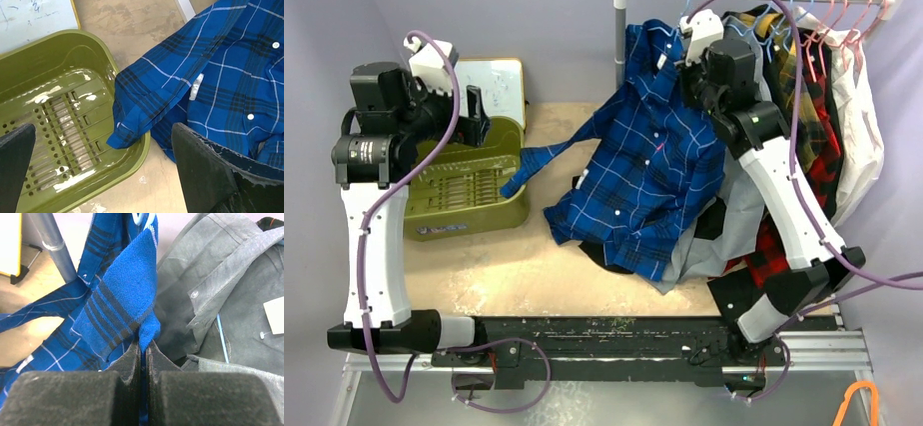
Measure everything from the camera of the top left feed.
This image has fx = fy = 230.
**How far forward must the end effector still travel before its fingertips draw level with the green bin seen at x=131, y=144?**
roughly 11.3 cm

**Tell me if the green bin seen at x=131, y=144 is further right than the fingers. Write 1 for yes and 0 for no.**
1

